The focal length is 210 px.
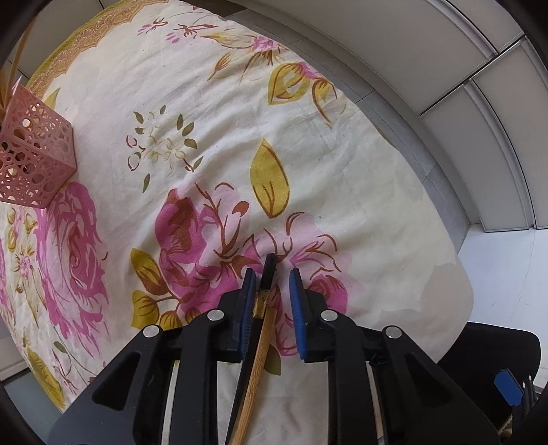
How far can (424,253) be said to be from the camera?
0.448 ft

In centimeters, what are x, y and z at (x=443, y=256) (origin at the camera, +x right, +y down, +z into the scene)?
(14.6, 2.9, 13.8)

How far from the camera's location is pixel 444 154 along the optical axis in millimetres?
433

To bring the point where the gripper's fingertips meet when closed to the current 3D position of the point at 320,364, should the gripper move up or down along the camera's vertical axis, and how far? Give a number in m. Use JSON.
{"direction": "down", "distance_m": 0.067}

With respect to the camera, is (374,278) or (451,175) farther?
(451,175)

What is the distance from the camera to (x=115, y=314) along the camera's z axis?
118mm

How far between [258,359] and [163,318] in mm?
71

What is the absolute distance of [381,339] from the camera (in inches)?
2.57

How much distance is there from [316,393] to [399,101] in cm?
65.8

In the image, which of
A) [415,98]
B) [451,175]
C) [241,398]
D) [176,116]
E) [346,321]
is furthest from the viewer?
[451,175]

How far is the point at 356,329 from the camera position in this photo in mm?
68

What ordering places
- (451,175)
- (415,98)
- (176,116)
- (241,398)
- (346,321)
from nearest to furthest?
1. (346,321)
2. (241,398)
3. (176,116)
4. (415,98)
5. (451,175)

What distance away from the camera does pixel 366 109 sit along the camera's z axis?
499 mm

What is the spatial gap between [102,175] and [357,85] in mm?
665

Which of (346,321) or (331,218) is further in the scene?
(331,218)

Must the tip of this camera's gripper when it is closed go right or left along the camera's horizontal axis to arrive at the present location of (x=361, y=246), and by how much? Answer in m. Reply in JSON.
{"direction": "right", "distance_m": 0.059}

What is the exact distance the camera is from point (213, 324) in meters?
0.073

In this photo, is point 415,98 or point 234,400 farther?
point 415,98

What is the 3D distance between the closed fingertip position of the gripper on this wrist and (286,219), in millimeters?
38

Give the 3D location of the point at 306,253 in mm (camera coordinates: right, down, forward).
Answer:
(20, 18, 131)

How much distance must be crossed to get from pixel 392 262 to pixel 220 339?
0.411 feet

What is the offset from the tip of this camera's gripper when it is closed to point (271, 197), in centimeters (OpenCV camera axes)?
(-0.1, -5.1, 0.2)

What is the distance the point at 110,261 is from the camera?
0.122m

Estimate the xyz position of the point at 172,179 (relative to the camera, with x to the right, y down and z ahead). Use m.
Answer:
(-0.069, -0.030, 0.130)

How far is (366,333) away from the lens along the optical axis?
70 millimetres

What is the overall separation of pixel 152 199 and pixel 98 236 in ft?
0.196

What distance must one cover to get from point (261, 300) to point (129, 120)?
0.176 meters
